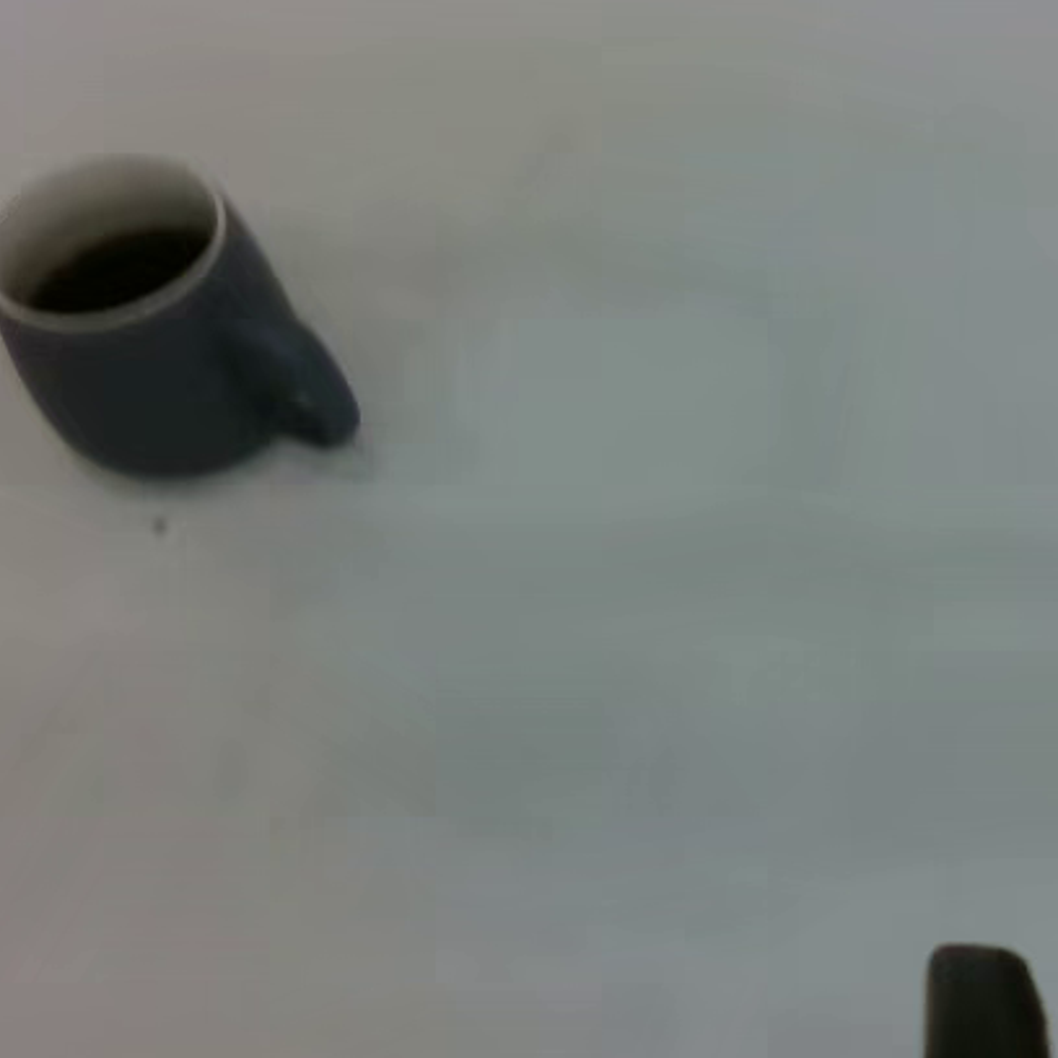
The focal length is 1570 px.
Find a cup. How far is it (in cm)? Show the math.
Position in the image: (143, 353)
Edge pixels: (39, 410), (268, 262)
Apparent size = sqrt((268 - 39)^2 + (410 - 262)^2) = 273 px
Real size ≈ 9.7 cm
Depth = focal length * real size / apparent size = 1570 * 9.7 / 273 = 55.8 cm
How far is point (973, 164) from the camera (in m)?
0.659
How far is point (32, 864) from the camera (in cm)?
50.2
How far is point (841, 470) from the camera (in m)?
0.581
